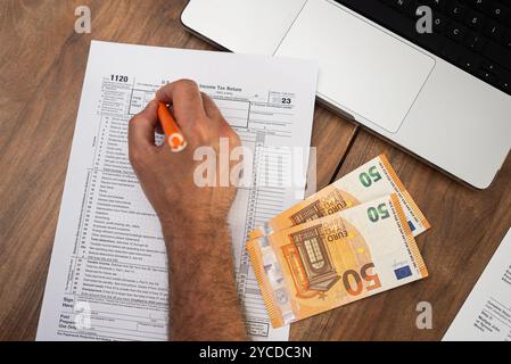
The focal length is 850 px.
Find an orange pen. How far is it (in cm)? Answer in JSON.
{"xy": [171, 129], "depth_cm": 73.4}
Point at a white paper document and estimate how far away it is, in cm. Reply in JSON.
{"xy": [121, 212], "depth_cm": 76.9}
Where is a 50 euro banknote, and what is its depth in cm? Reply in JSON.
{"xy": [336, 259], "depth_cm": 75.2}
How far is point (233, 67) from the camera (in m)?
0.781
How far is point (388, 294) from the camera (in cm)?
75.0
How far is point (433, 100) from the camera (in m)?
0.754
